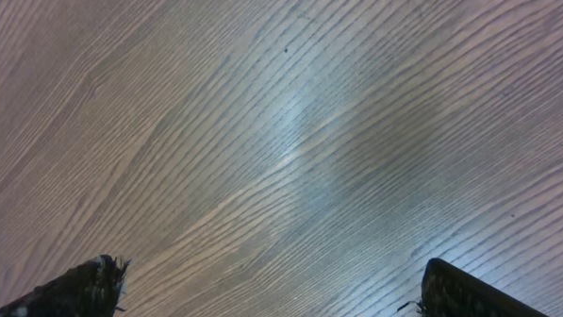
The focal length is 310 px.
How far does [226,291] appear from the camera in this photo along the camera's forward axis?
37.5 cm

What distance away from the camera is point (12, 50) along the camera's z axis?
0.377 metres

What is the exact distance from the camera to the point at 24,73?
1.244ft

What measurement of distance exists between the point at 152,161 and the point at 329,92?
223mm

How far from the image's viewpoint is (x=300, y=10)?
30.9cm

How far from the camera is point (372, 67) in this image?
1.002ft

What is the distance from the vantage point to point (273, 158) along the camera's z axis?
0.338 m

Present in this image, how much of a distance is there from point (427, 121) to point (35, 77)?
18.35 inches

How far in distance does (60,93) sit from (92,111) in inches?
1.97

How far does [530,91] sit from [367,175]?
0.165 metres

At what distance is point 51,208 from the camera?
40.5cm

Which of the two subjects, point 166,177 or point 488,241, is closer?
point 488,241

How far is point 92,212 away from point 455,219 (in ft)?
1.421

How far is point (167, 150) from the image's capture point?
1.180 ft

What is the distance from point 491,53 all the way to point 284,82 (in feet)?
0.644

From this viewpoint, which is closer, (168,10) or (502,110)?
(502,110)

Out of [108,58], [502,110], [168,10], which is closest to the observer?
[502,110]

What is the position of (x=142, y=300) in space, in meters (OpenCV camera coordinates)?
(-0.185, 0.190, 0.401)

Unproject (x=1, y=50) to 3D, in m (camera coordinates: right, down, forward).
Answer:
(-0.357, -0.138, 0.380)

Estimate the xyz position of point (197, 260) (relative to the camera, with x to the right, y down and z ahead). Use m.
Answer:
(-0.104, 0.127, 0.376)

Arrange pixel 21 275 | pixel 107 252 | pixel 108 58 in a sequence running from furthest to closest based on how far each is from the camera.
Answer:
pixel 21 275
pixel 107 252
pixel 108 58

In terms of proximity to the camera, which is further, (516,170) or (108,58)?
(108,58)

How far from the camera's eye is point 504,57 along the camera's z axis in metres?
0.284
